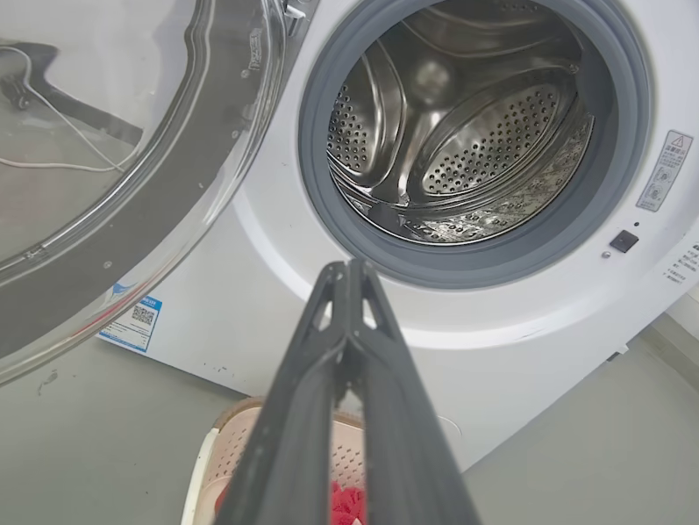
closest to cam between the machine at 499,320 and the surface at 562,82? machine at 499,320
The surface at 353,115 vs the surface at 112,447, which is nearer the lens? surface at 112,447
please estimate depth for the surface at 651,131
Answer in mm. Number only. 401
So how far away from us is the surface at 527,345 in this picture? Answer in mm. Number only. 539
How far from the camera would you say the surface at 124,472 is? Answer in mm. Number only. 529
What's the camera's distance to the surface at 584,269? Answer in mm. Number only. 494
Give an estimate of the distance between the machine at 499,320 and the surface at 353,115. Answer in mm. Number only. 454
